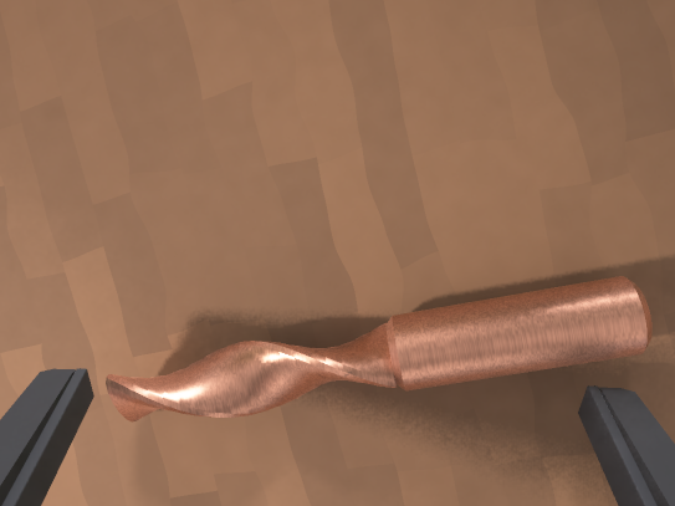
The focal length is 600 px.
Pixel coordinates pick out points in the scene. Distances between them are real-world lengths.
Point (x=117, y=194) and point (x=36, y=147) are 18 mm apart.
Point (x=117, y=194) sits 111 mm from the camera.
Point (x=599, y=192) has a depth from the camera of 103 mm.
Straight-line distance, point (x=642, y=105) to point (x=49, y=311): 113 mm.
